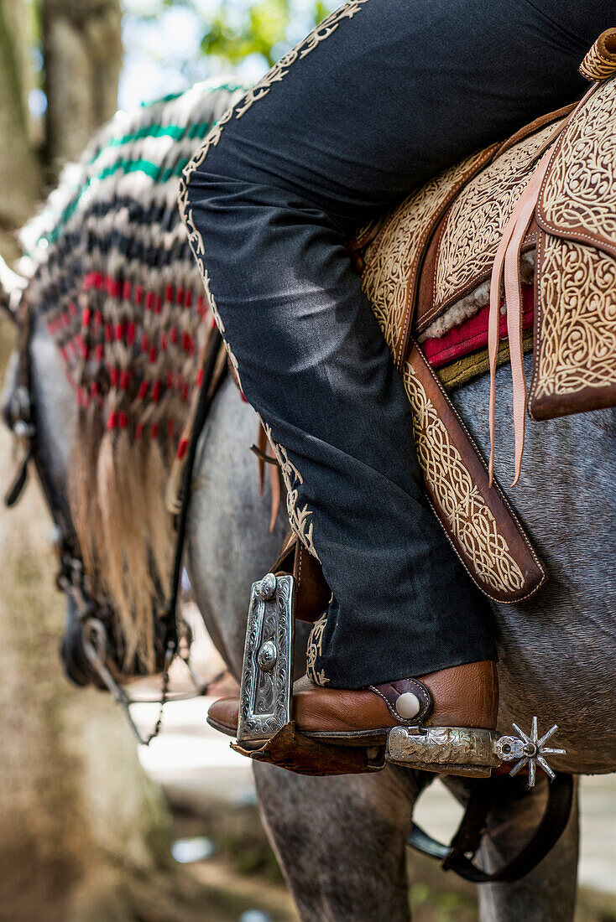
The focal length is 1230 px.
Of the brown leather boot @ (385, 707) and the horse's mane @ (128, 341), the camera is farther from the horse's mane.
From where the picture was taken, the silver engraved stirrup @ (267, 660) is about 122cm away.
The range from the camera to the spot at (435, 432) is 114cm.
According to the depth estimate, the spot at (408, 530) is 114cm from the camera.
